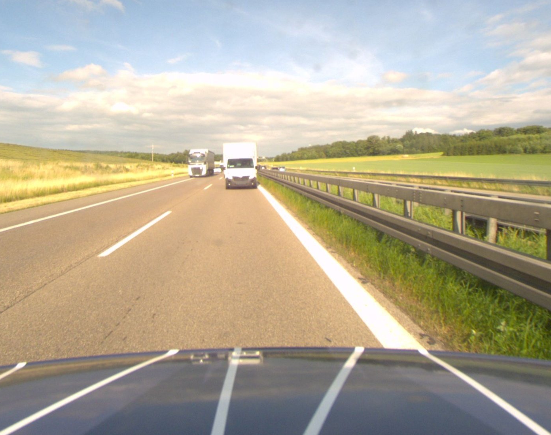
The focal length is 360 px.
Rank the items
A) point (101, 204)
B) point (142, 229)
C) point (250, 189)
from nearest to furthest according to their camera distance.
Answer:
point (142, 229)
point (101, 204)
point (250, 189)

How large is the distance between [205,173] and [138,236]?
135 ft

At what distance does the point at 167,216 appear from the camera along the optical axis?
11694 mm

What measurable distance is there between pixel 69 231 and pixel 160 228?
97.1 inches

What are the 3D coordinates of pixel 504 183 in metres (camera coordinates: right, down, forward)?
(13.77, -2.20, 23.57)

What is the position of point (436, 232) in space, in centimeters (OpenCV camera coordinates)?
(283, 24, 692)

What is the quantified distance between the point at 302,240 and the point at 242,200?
9.02 metres

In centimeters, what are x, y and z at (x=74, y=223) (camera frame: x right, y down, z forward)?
(-614, 21, 1045)

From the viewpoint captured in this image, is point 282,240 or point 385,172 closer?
point 282,240

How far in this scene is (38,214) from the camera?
13.1m

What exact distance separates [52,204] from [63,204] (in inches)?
23.4

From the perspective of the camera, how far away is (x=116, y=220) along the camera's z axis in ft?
36.6

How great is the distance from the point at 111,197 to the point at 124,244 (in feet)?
46.3

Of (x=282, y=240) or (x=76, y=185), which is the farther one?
(x=76, y=185)

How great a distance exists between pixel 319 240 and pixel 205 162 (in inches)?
1670

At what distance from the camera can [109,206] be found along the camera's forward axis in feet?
50.5

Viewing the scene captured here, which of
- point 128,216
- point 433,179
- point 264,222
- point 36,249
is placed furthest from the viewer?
point 433,179

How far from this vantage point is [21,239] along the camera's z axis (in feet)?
27.6

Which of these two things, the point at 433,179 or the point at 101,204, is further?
the point at 433,179

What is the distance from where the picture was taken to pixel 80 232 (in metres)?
9.03

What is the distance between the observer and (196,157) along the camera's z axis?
50.0 meters

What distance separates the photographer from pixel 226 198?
57.8 ft

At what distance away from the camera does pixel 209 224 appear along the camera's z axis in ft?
33.2
